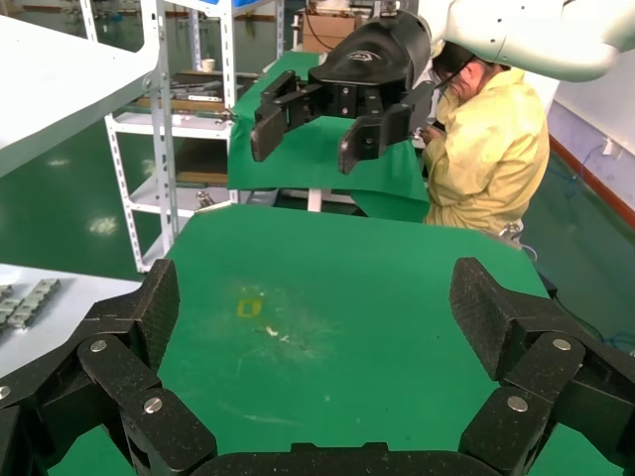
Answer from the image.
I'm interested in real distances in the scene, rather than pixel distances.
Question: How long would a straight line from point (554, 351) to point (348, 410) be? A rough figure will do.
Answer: ~37 cm

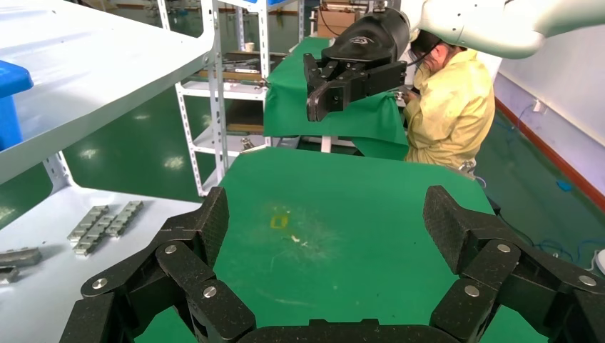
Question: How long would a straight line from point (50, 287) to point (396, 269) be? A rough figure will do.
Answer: ~56 cm

